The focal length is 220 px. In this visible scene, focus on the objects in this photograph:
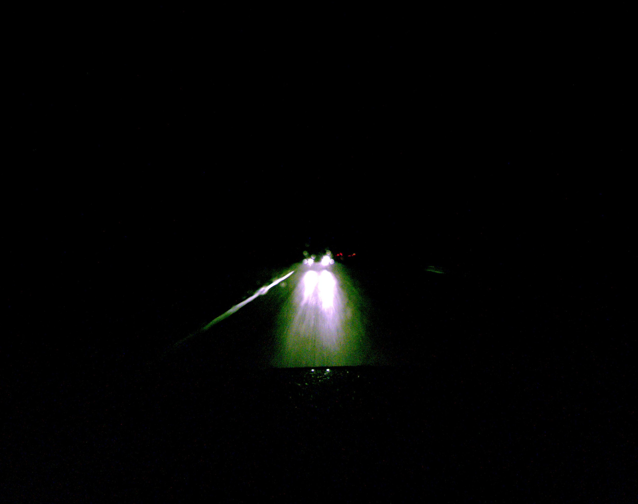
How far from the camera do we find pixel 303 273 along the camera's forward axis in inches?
726

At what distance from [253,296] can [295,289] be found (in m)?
2.49

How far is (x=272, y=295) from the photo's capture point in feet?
30.1

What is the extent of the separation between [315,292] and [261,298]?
7.49ft

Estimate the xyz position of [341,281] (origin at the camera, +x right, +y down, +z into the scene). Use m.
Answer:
(1.20, 1.54, 12.69)

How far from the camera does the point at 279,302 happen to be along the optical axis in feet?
25.8

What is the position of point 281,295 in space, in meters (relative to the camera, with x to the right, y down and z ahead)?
(-1.57, 1.65, 9.07)

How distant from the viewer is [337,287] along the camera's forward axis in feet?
35.4

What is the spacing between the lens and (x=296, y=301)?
7947mm

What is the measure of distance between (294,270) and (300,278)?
5713 millimetres

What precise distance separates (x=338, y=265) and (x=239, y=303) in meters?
21.2

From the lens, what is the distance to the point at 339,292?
366 inches

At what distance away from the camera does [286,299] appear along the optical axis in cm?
830

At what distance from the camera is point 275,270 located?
59.9ft

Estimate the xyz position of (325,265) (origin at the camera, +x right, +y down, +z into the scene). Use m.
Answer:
(0.56, 1.20, 24.26)

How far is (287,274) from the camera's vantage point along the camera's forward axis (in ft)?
54.2

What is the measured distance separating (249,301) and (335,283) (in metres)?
5.65
